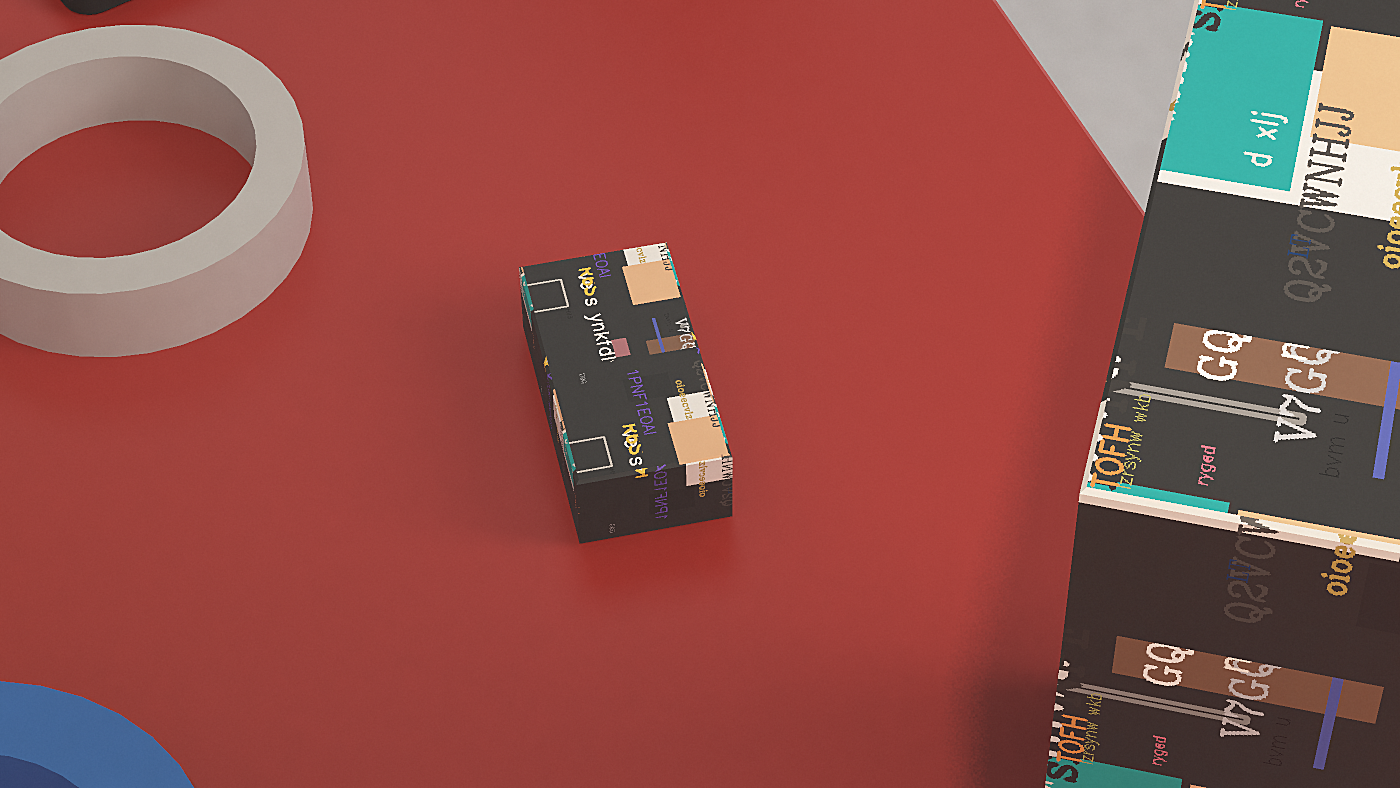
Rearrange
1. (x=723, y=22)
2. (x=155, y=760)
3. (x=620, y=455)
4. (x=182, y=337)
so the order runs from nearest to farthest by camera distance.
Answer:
(x=155, y=760) → (x=620, y=455) → (x=182, y=337) → (x=723, y=22)

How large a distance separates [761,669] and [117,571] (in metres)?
0.161

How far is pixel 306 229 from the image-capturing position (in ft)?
2.976

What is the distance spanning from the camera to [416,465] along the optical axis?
0.856 meters

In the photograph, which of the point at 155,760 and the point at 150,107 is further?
the point at 150,107

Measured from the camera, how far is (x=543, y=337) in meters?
0.852

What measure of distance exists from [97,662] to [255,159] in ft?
0.499

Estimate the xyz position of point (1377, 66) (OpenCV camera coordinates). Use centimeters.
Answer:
(10.7, -5.2, 53.6)

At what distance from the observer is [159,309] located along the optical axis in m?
0.872

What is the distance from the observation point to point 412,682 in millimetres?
811

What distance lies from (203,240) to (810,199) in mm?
164

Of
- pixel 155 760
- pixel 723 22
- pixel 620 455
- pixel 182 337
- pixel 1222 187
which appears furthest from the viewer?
pixel 723 22

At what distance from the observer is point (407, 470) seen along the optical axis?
2.805ft

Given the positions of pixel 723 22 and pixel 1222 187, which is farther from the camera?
pixel 723 22

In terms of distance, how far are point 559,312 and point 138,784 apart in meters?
0.184

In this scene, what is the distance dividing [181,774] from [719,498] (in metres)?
0.165

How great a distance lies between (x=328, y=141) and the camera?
93.4cm

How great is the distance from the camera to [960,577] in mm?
831

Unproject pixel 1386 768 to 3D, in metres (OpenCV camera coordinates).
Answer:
(0.103, 0.056, 0.508)

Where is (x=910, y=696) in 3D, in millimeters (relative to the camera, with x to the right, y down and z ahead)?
(50, 72, 807)

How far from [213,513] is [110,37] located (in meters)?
0.156

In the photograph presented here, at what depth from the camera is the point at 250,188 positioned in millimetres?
888
